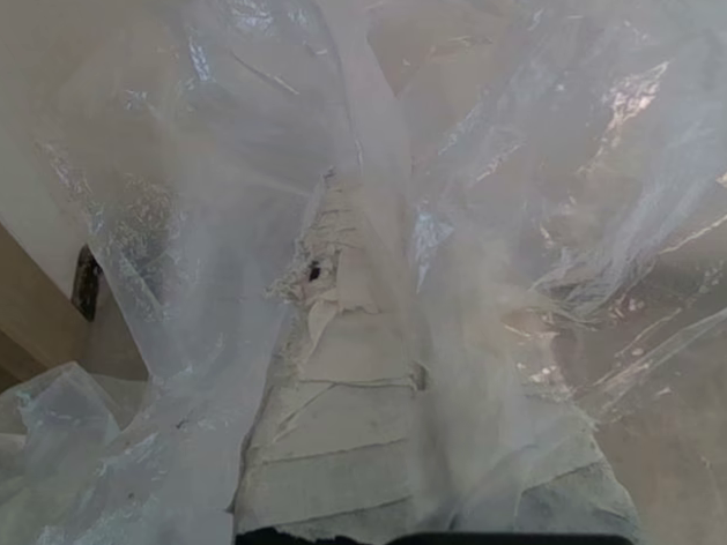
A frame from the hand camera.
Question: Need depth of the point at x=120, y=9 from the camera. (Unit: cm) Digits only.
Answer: 46.4

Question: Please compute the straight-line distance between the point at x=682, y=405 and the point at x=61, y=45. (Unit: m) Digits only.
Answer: 0.664

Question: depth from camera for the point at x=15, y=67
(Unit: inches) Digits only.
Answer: 20.5

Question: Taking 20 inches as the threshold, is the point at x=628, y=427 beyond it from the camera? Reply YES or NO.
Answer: YES

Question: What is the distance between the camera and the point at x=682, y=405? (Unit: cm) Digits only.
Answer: 77.1

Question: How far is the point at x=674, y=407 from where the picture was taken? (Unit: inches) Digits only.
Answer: 30.3

